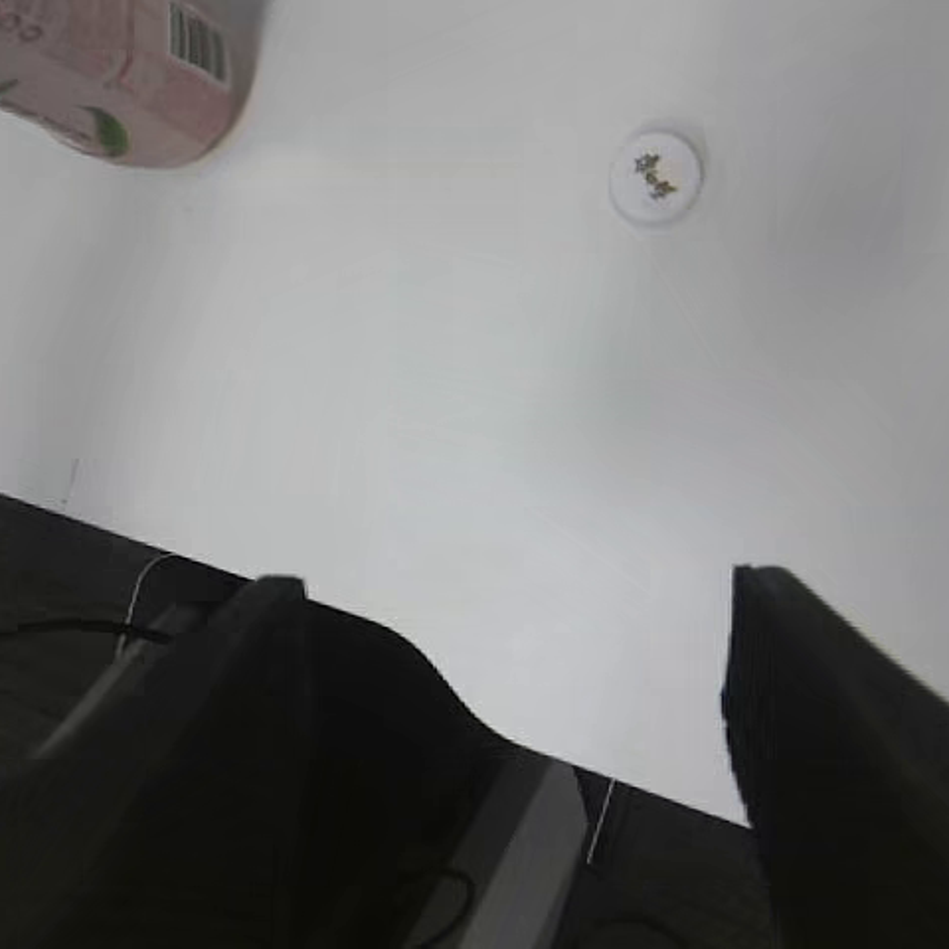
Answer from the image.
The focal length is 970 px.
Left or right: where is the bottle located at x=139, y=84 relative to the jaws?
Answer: Confirmed: left.
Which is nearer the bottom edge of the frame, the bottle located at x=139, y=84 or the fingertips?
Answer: The fingertips are nearer the bottom of the frame than the bottle located at x=139, y=84.
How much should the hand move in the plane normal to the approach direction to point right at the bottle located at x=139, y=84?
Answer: Move 107 mm left and 49 mm up.
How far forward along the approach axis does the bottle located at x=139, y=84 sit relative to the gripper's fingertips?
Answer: It's 208 mm.
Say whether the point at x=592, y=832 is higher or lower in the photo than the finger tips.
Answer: In the photo, the point at x=592, y=832 appears lower than the finger tips.
